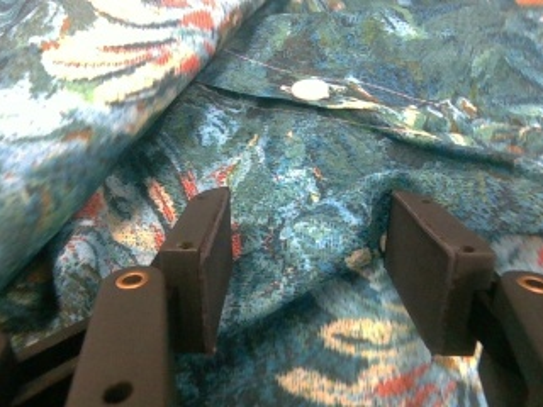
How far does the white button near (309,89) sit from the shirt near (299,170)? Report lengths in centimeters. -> 4.4 cm
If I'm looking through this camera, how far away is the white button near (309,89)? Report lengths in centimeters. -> 13.7 cm
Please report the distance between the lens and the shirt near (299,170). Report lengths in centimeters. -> 10.8 cm
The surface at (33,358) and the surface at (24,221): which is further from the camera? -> the surface at (24,221)
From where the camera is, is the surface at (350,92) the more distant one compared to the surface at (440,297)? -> yes
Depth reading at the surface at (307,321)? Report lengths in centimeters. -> 8.8 cm
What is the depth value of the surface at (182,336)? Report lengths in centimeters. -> 7.3 cm
